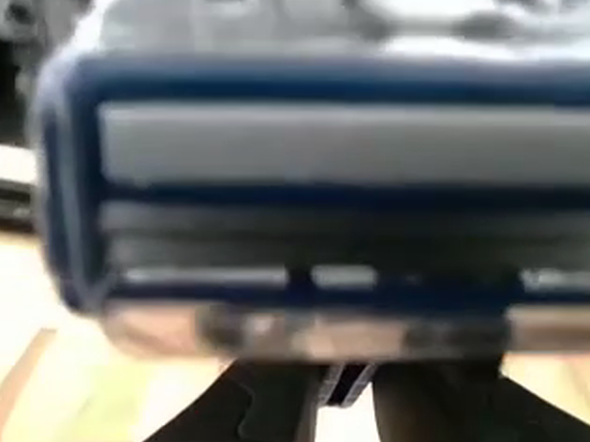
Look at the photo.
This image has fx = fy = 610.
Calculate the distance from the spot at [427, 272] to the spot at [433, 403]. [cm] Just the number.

2.0

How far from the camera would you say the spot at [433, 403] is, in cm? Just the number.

7.0

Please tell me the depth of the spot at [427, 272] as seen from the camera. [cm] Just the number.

5.9

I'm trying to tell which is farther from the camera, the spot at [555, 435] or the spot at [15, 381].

spot at [15, 381]

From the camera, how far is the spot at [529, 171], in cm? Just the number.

5.6

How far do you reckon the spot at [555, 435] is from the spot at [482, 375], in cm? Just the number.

1.6

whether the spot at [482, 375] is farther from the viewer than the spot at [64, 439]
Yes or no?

no

